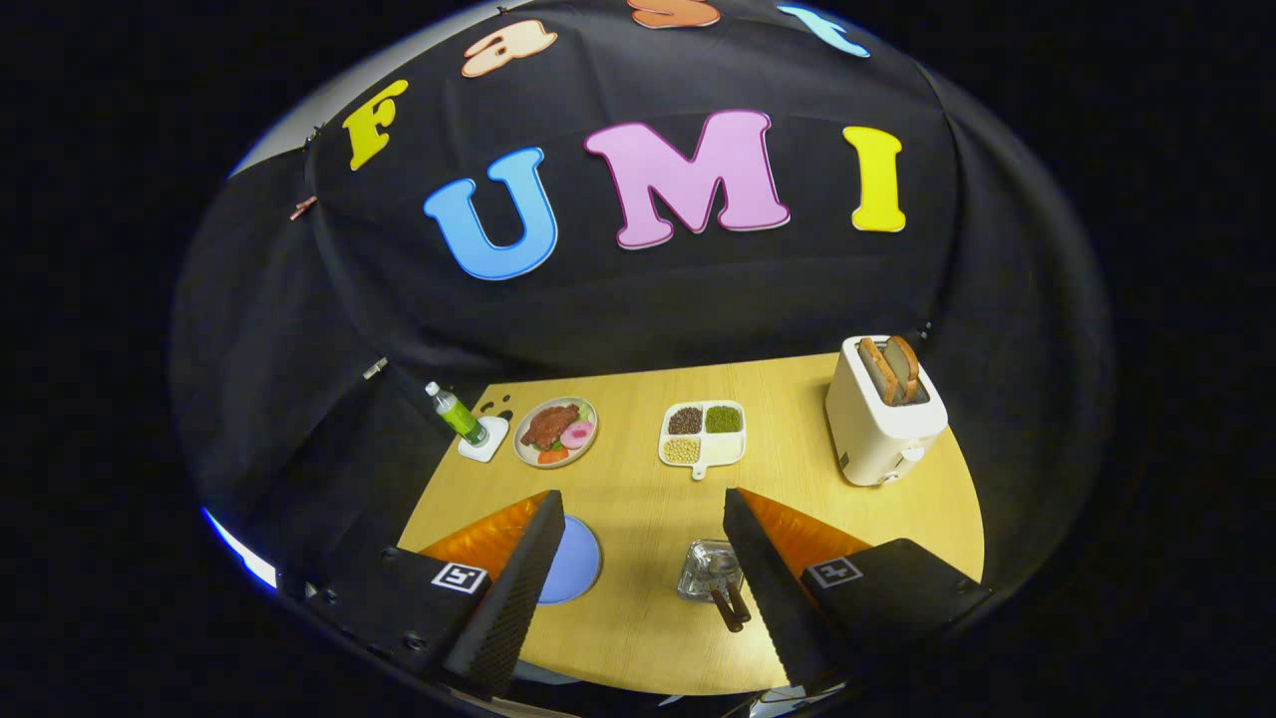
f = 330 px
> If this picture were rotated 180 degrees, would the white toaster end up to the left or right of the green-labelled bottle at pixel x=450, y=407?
left
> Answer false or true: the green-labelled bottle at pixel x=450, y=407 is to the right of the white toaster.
false
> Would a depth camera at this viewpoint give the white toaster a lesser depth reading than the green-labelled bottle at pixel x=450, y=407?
yes
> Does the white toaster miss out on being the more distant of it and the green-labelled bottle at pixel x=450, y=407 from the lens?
yes
